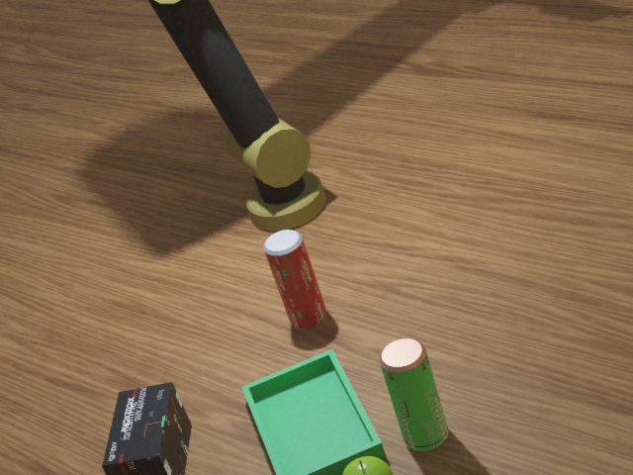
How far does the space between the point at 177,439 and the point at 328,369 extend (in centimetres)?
21.5

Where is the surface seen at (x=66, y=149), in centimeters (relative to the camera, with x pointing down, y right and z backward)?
(-16.4, -46.8, -220.2)

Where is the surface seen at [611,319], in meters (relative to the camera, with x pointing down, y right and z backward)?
(0.100, 0.363, -1.444)

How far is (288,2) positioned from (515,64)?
2.127 ft

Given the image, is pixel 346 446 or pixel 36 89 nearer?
pixel 346 446

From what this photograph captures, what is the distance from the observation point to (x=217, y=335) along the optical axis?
1.625 m

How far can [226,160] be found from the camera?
6.593 ft

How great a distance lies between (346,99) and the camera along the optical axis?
6.799 ft

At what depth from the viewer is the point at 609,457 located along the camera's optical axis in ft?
4.170

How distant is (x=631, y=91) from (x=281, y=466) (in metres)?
0.867

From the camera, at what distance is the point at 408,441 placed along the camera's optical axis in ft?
4.414

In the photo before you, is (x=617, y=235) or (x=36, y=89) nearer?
(x=617, y=235)

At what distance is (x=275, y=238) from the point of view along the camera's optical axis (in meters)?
1.536

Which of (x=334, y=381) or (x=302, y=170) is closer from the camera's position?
(x=334, y=381)

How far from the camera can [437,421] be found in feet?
4.354

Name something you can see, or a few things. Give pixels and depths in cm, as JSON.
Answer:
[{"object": "box", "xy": [148, 433], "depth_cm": 138.1}]

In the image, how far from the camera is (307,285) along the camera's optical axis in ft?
5.073

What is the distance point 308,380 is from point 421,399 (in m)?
0.235
